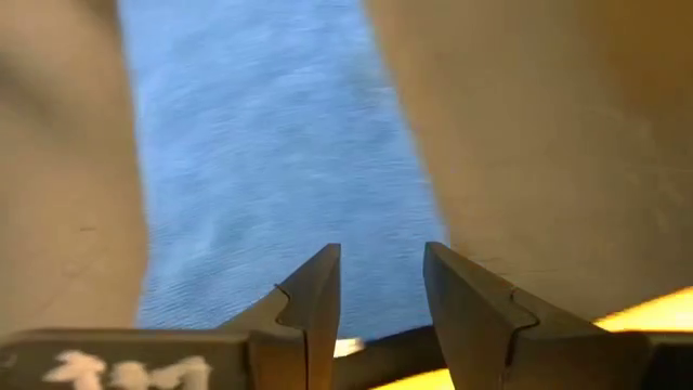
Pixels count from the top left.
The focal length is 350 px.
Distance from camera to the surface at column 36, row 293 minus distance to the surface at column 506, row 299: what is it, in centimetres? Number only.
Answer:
12.2
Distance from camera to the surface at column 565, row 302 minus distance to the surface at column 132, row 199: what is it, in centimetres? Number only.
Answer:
-6.0
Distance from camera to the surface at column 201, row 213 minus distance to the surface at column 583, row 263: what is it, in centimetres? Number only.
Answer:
4.5
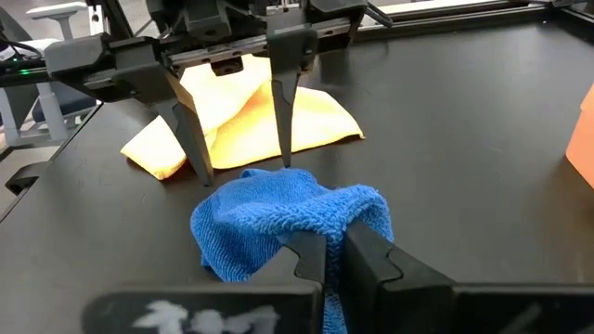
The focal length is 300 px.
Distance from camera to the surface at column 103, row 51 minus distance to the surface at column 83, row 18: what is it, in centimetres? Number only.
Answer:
-129.9
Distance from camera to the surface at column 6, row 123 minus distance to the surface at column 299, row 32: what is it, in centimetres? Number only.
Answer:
99.1
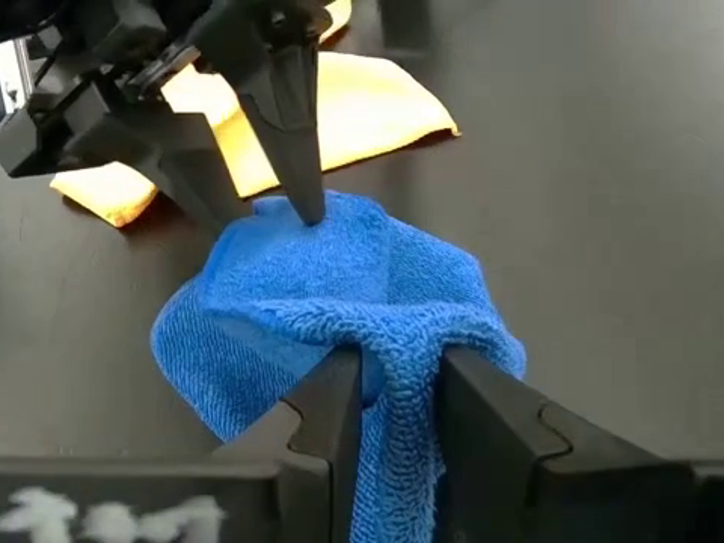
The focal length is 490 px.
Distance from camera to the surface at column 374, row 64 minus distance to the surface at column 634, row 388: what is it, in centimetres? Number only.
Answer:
16.0
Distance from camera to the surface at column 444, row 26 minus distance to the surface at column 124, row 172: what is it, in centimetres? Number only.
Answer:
10.5
